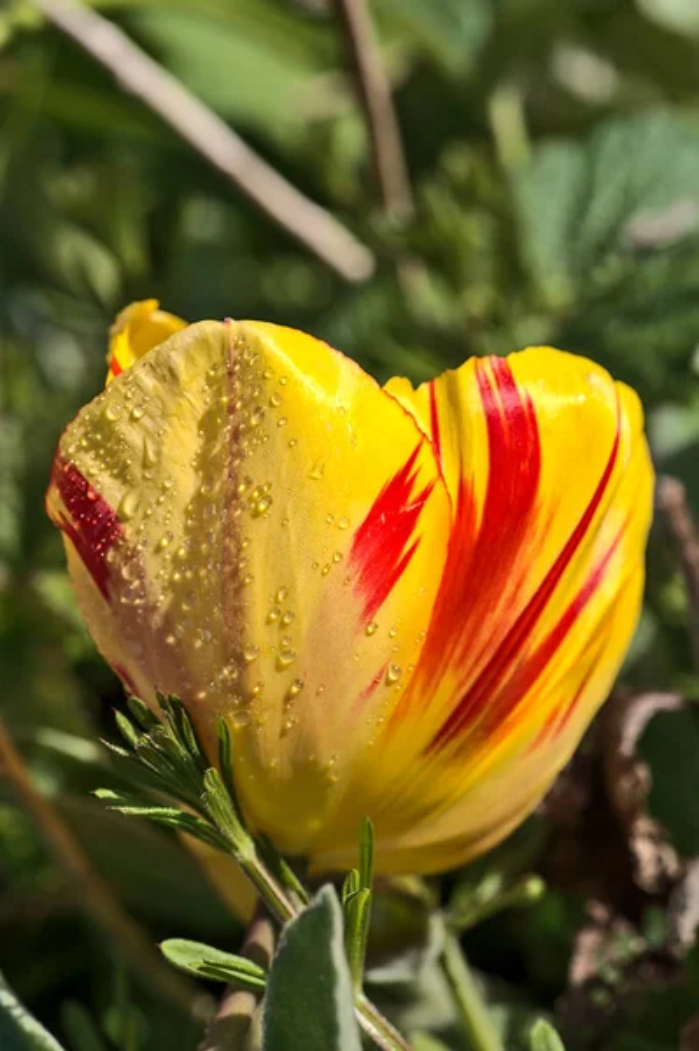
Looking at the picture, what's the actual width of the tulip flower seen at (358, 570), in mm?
67 millimetres
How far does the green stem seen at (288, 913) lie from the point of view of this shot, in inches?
9.3 inches
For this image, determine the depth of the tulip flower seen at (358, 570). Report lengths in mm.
235 millimetres
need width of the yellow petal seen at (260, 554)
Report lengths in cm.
4.2 centimetres
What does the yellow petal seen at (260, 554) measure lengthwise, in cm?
5.9 centimetres
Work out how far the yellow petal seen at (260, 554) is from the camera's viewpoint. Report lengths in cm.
23.5 centimetres
